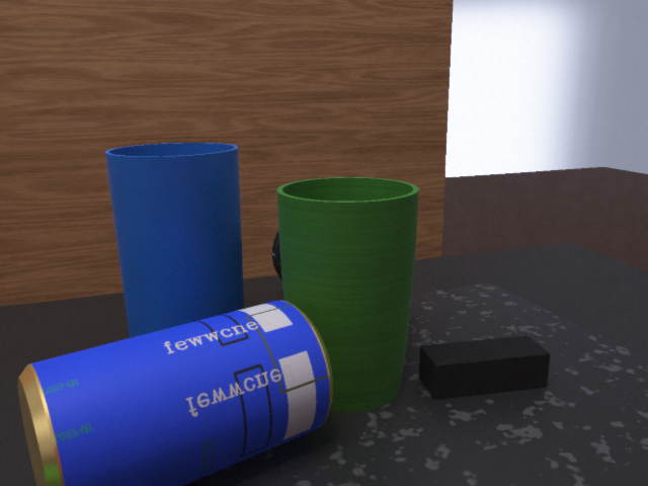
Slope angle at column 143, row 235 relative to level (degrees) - 89°
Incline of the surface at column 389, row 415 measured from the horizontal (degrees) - 0°
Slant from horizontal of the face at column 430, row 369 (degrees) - 90°
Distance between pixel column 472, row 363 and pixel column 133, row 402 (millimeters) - 181 mm
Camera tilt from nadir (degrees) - 74°
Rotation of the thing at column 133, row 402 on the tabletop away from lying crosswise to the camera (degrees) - 35°
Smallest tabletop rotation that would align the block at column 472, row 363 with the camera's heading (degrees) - 80°
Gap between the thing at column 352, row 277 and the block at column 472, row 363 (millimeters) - 10 mm
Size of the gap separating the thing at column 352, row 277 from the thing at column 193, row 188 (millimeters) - 35 mm
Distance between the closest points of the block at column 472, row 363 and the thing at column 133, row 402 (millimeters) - 69 mm
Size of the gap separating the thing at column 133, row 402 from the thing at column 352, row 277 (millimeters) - 7 mm
